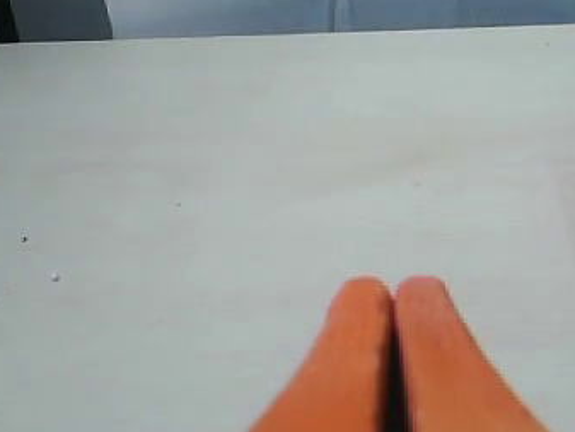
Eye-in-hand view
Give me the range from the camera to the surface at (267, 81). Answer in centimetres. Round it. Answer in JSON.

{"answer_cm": 63}

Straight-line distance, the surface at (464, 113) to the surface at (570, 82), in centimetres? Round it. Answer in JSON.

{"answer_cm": 9}

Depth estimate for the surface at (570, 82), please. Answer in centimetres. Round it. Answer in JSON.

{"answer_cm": 57}

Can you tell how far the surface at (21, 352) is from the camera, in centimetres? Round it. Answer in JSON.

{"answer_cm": 42}

